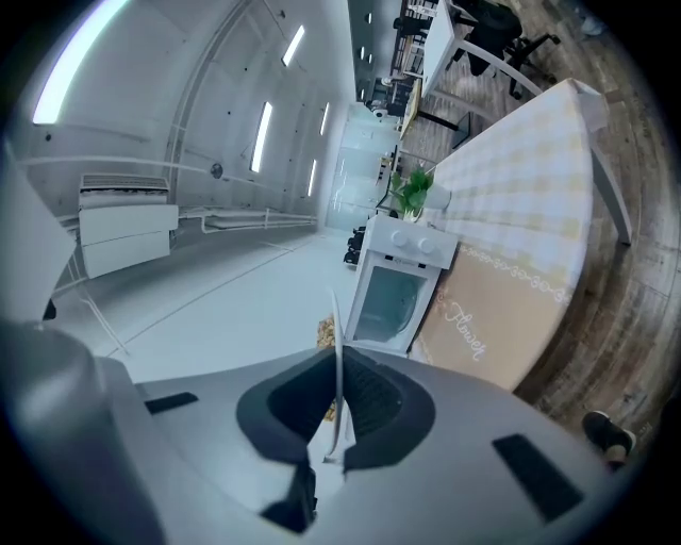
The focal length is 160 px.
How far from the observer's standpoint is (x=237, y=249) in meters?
2.336

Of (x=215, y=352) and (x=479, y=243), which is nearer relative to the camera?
(x=479, y=243)

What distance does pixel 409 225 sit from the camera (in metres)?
0.381

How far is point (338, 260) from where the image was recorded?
9.515ft

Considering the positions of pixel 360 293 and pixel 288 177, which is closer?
pixel 360 293

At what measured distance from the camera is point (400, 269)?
45.3cm

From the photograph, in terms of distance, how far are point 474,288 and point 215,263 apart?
2.293 m

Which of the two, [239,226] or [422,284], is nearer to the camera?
[422,284]

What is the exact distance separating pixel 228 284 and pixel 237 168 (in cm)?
271.5

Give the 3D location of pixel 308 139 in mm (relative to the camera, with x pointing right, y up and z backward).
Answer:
(-1094, 4398, -4481)

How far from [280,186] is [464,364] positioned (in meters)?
5.485

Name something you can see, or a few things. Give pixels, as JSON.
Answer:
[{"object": "plate", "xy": [336, 318]}]

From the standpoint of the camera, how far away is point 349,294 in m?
1.695

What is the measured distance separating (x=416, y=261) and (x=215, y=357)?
986mm

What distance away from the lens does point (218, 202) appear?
241.8cm

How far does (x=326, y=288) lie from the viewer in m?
1.685

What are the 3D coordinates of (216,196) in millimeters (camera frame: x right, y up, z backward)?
(-2236, 1341, -2325)

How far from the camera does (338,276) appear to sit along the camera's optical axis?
212.5 centimetres
